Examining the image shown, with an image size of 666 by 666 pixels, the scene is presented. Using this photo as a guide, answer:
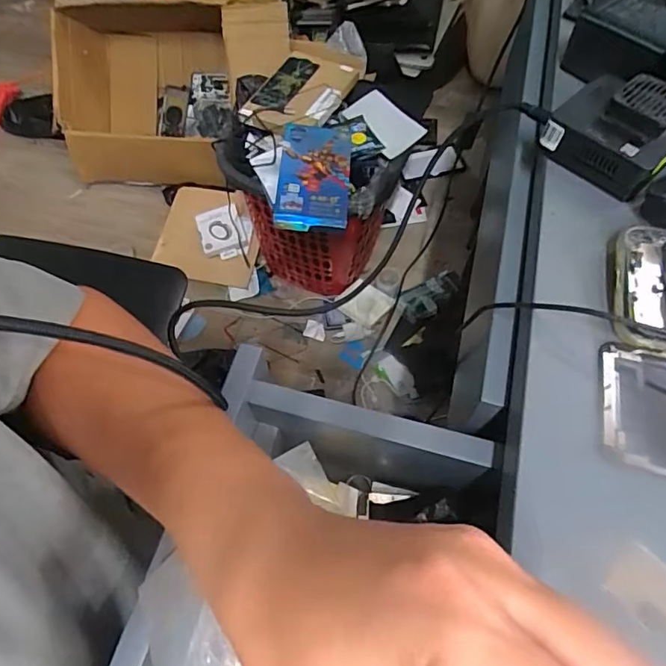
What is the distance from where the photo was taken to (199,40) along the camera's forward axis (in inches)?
52.18

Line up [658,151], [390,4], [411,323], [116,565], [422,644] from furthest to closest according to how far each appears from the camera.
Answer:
1. [390,4]
2. [411,323]
3. [658,151]
4. [116,565]
5. [422,644]

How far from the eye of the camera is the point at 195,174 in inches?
49.97

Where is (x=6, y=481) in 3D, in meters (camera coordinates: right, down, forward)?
(-0.159, 0.071, 0.243)

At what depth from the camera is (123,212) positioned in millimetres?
1336

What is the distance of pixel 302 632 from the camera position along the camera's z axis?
0.489 feet

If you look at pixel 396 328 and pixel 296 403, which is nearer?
pixel 296 403

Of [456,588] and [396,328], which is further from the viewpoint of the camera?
[396,328]

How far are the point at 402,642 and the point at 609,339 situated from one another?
243 millimetres

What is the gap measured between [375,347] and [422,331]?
0.354 ft

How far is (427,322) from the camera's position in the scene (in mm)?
1098

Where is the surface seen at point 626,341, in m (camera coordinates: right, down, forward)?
(0.173, 0.004, 0.311)

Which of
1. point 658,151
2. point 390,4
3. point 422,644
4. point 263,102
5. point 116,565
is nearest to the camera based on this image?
point 422,644

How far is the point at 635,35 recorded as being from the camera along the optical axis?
0.366 m

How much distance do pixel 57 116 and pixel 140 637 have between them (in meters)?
1.299

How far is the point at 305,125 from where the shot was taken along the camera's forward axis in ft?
2.818

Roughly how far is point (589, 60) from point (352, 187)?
464 mm

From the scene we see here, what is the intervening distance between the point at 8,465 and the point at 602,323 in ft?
1.100

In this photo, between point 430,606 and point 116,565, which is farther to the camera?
point 116,565

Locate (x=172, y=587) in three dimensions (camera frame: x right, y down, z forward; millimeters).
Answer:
(-91, 141, 289)

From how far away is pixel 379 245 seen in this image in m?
1.284

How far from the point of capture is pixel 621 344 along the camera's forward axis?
31.0cm

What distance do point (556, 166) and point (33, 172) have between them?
1470 mm
